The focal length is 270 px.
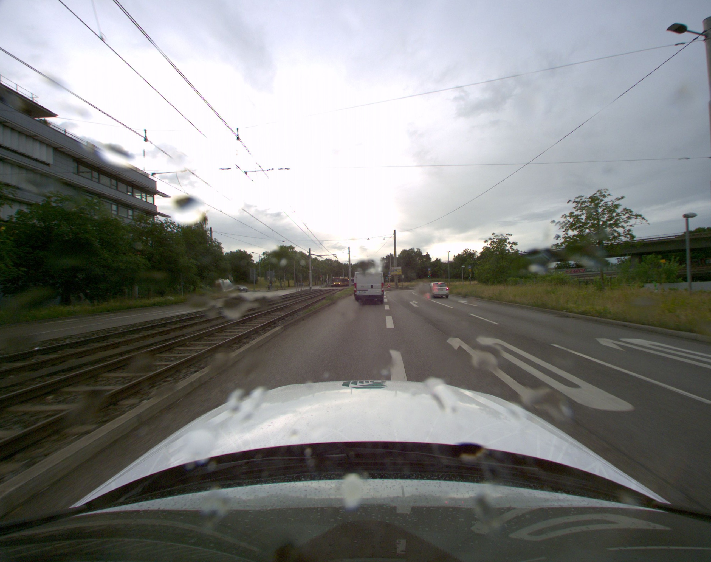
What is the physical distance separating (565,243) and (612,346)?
12.2 metres

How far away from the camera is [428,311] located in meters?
13.5

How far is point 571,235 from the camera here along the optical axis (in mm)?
16631

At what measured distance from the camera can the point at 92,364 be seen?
18.3 feet

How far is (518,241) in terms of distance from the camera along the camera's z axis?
974 inches

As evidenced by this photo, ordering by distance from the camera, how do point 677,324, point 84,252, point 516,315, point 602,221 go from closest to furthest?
1. point 677,324
2. point 516,315
3. point 602,221
4. point 84,252

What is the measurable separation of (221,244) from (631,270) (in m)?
52.3

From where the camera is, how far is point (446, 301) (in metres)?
20.2

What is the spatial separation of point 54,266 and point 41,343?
1880 cm

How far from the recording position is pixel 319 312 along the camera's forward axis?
13727 millimetres

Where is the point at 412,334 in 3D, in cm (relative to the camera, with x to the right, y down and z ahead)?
(150, 157, 771)

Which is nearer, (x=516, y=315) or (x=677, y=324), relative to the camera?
(x=677, y=324)

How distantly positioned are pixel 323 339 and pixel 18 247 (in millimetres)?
27050

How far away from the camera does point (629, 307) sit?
953cm

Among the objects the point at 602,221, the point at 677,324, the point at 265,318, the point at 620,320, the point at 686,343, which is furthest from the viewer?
the point at 602,221

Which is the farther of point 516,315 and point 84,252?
point 84,252

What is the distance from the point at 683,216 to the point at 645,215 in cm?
198

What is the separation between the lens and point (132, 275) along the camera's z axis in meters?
23.4

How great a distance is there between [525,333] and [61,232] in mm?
29802

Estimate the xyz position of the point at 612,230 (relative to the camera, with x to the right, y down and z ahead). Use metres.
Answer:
(13.37, -2.54, 14.11)

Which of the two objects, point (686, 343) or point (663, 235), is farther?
point (663, 235)

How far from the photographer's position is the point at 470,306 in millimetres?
15864

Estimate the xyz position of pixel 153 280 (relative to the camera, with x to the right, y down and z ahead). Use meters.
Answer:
(-23.03, 0.06, 29.56)
